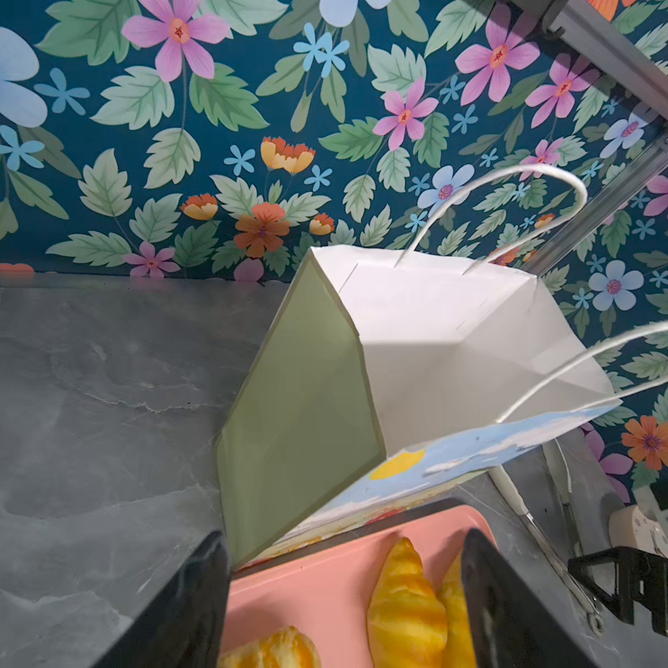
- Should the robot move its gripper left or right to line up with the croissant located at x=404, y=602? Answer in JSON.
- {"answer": "right"}
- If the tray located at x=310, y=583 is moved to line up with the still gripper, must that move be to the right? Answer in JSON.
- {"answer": true}
